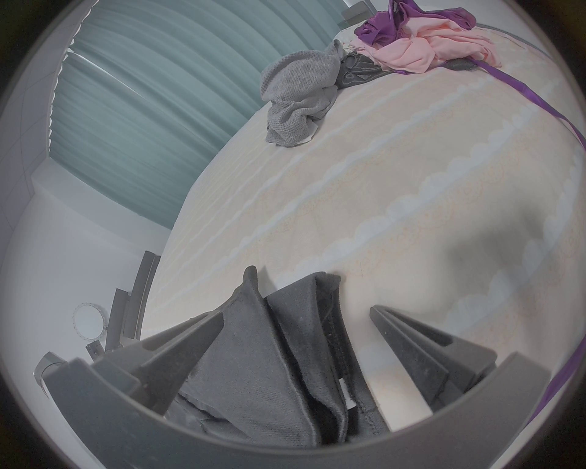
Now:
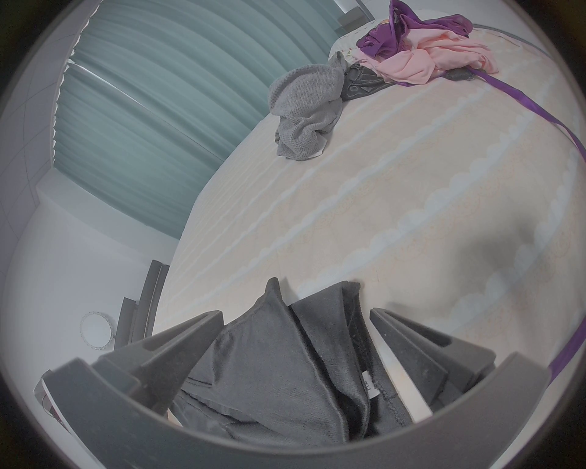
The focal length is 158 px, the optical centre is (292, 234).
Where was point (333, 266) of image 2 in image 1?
[312, 256]
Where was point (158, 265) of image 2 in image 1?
[151, 256]
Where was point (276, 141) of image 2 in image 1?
[268, 128]
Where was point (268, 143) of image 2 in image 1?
[261, 132]
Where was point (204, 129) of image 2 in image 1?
[200, 119]
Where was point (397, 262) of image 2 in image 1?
[384, 253]
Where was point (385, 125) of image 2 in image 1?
[379, 110]
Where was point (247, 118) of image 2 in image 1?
[244, 108]
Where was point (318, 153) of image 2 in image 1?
[308, 139]
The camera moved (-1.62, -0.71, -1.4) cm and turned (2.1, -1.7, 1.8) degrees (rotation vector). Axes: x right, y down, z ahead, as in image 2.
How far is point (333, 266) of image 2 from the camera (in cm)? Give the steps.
Match in image 1: (312, 256)
Lens distortion: small
Without the rotation = (312, 256) rotated by (-2.1, 1.7, -1.8) degrees = (318, 261)
Shift in x = 318 - 333 = -15 px
Pixels from centre = 318 - 292 = 26 px
Depth = (focal length * move right - pixels from centre * move ahead) / shift = (158 * (-1.62) - 26 * (-1.4)) / (-15) = (-255.96 - (-36.4)) / (-15) = -219.56 / (-15) = 14.6 cm
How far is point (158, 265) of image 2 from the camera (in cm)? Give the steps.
Match in image 1: (151, 256)
Lens distortion: too large to triangulate
Depth by eye ~ 182.6 cm
